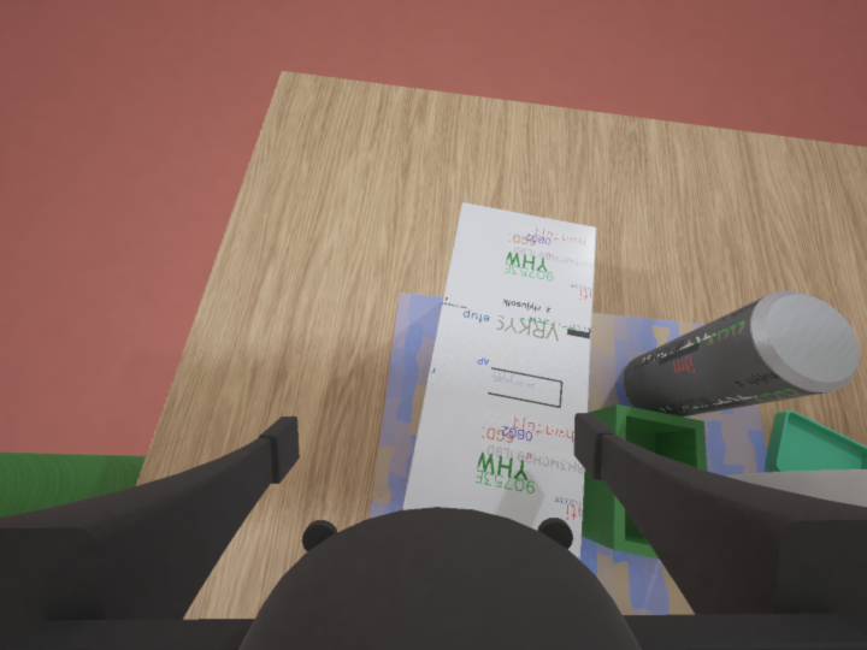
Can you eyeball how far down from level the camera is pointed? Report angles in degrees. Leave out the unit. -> 70
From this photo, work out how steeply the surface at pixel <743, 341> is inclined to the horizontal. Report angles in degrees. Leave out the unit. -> 90
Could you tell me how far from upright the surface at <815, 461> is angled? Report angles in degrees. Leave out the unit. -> 90
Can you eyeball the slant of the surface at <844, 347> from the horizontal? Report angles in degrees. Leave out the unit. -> 0
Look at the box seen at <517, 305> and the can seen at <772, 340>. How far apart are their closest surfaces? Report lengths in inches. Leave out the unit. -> 3.2
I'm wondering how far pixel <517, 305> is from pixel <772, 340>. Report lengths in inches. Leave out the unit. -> 4.9
